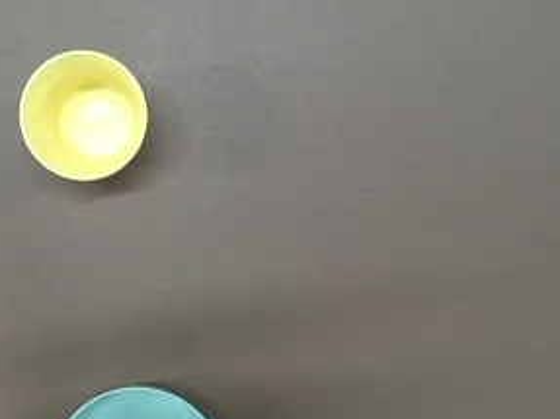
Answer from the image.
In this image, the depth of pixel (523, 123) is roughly 0.571 m.
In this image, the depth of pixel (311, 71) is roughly 0.548 m.
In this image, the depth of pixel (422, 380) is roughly 0.577 m.
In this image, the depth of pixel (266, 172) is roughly 0.549 m.
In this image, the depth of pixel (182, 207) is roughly 0.543 m.
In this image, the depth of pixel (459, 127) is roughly 0.565 m.
